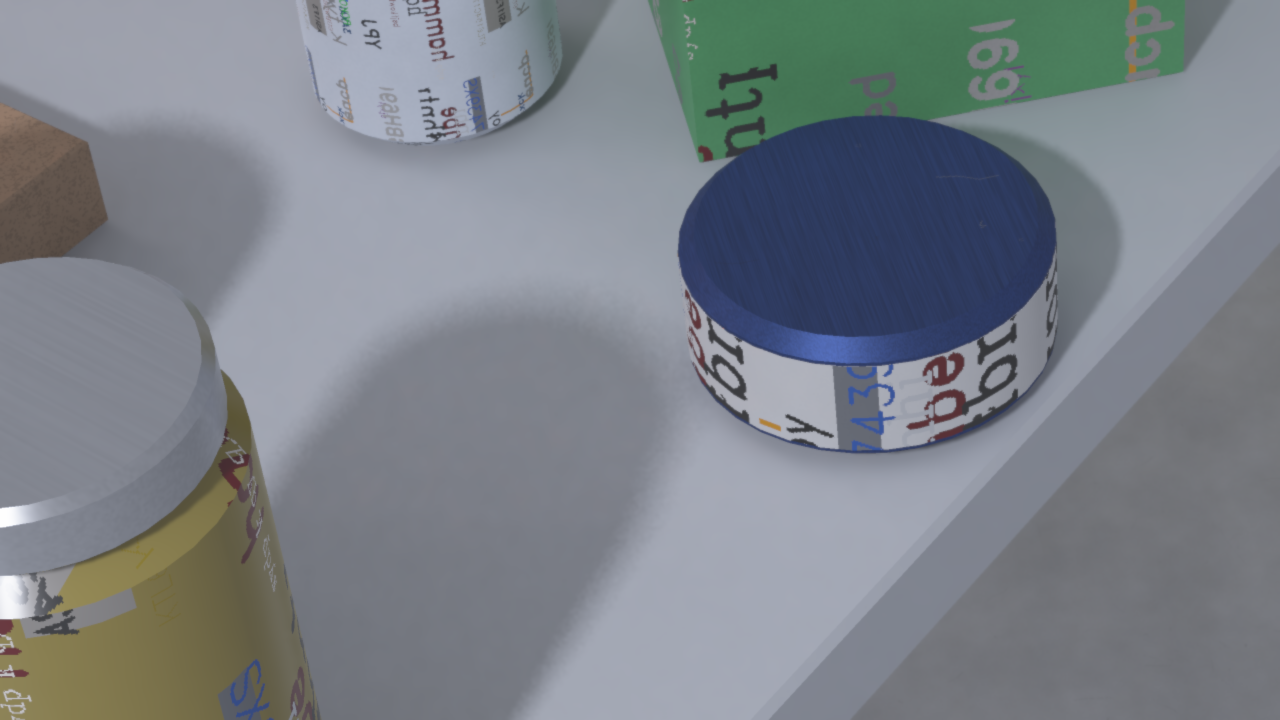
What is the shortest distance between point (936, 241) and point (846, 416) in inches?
1.77

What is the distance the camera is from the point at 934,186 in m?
0.734

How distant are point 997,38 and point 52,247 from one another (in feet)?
0.777

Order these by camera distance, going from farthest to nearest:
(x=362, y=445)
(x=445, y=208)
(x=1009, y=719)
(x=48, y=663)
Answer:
(x=1009, y=719) > (x=445, y=208) > (x=362, y=445) > (x=48, y=663)

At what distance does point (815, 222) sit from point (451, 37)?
0.116 meters

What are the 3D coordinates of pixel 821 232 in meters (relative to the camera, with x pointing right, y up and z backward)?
(0.041, 0.028, -0.726)

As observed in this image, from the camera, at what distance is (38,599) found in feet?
1.719

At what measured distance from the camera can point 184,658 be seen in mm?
543

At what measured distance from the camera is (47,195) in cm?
78.7

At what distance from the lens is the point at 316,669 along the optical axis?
68.9 cm

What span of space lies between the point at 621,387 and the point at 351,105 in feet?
0.384

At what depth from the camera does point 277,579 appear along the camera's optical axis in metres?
0.566

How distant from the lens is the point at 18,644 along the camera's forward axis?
528mm

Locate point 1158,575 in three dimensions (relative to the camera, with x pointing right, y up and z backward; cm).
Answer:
(26.5, -11.0, -166.3)

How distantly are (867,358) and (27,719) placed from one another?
0.227 m

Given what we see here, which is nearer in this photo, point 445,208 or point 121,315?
point 121,315

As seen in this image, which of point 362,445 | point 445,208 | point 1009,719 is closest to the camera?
point 362,445

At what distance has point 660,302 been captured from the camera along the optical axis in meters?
0.767

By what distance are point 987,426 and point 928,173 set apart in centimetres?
6.0

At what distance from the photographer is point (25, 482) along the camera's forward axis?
20.39 inches

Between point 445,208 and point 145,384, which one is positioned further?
point 445,208

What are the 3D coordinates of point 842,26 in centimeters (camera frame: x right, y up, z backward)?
(4.9, 8.0, -78.3)
